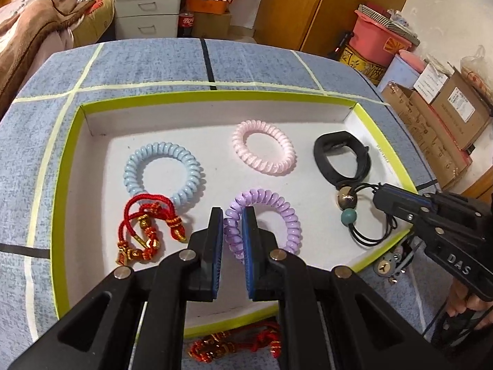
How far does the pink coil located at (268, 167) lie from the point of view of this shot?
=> It's roughly 0.158 meters from the lens.
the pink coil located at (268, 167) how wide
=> Around 0.054 meters, I'd say.
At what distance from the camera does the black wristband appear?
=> Estimated at 0.179 meters.
